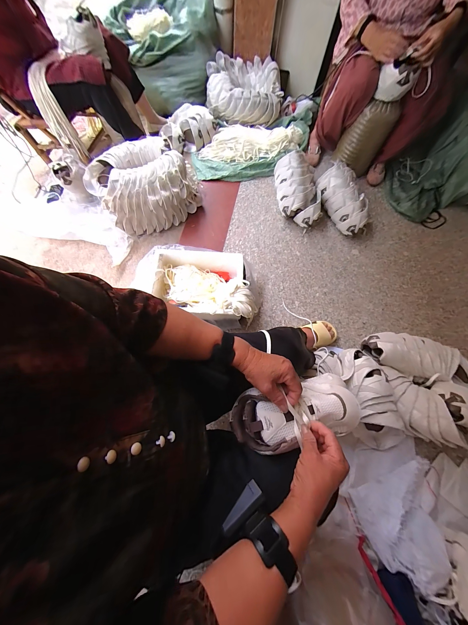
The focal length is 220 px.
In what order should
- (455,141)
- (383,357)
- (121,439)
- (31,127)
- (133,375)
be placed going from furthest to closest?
(31,127) → (455,141) → (383,357) → (133,375) → (121,439)

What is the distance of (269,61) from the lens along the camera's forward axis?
1.178 metres

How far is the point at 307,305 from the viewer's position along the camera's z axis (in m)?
0.955

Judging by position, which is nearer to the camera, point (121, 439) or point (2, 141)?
point (121, 439)

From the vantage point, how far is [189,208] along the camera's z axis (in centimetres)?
111.2

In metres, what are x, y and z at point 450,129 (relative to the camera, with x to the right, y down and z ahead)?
(1.086, -0.919, 1.099)

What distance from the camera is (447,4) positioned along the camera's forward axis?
79.1 cm

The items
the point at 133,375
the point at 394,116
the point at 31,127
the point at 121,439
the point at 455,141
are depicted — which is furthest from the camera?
the point at 31,127

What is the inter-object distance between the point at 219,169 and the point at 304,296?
848 millimetres

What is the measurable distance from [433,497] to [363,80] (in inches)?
60.86

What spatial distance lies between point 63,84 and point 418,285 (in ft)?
6.365

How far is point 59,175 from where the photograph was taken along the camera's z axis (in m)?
1.081

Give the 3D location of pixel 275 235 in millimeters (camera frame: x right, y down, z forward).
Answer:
(205, -380, 1084)

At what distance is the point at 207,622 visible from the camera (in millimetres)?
210

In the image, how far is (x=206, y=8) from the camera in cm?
111.5

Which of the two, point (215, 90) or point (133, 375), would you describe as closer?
point (133, 375)

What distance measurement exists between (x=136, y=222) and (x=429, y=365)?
1.340 m

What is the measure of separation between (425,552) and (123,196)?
155.4 centimetres

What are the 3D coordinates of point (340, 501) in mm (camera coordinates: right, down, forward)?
(339, 599, 697)

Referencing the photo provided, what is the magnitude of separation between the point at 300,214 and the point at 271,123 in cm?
68.9

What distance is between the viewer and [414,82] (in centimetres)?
83.2

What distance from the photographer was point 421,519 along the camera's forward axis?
0.668 metres
